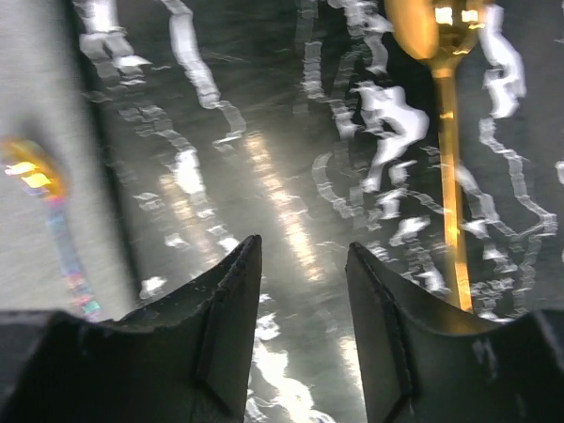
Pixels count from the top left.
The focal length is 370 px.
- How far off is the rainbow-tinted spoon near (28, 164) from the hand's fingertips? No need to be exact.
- approx. 20 cm
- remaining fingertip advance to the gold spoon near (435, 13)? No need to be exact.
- approx. 7 cm
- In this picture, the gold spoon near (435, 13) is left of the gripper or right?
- right
